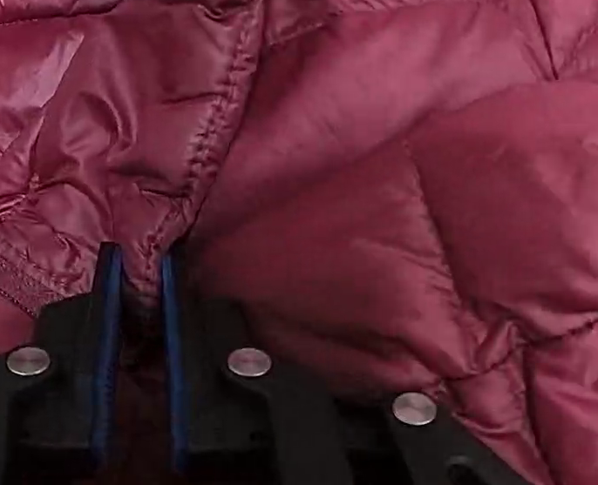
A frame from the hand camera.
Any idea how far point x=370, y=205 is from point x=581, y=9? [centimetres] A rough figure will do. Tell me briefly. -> Approximately 7 centimeters.
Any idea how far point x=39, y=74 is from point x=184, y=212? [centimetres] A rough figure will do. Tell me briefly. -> Approximately 6 centimeters.
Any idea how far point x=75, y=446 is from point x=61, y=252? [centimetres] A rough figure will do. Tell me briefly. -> Approximately 6 centimeters.
